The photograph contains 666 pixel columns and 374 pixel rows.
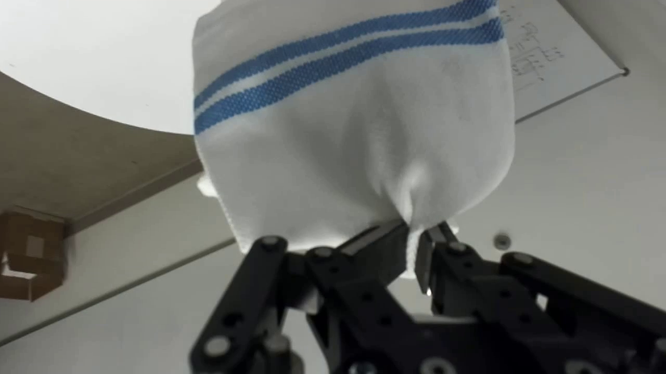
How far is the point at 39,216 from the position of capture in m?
2.135

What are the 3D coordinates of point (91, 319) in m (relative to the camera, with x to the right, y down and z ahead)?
(-1.190, 0.643, 1.871)

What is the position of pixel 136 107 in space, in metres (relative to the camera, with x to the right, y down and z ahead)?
(-0.375, -0.153, 0.722)

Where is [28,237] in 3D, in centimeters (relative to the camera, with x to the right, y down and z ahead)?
(-164.4, 26.2, 205.7)

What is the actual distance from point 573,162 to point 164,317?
5.544 ft

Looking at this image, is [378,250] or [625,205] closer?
[378,250]

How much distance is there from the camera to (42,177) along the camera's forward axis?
1881 millimetres

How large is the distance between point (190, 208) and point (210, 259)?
340 mm

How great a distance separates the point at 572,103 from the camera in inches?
44.22

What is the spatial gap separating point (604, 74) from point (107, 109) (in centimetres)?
129.7

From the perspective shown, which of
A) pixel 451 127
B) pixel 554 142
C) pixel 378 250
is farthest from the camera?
pixel 554 142

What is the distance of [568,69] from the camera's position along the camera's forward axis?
3.848 feet

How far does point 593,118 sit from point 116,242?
85.56 inches

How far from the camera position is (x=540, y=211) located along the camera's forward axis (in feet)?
3.419

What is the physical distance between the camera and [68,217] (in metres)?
2.216

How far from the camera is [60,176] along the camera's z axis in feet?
6.277

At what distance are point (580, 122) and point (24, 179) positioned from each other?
2.344 m

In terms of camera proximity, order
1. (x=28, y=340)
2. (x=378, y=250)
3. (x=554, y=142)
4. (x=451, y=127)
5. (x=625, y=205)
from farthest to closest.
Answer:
(x=28, y=340)
(x=554, y=142)
(x=625, y=205)
(x=451, y=127)
(x=378, y=250)

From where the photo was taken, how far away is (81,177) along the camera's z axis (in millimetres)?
1956

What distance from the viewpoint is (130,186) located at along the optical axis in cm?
212.5

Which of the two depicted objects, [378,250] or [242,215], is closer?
[378,250]

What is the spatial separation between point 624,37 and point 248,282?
57.54 inches

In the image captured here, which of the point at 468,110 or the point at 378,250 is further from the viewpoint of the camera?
the point at 468,110
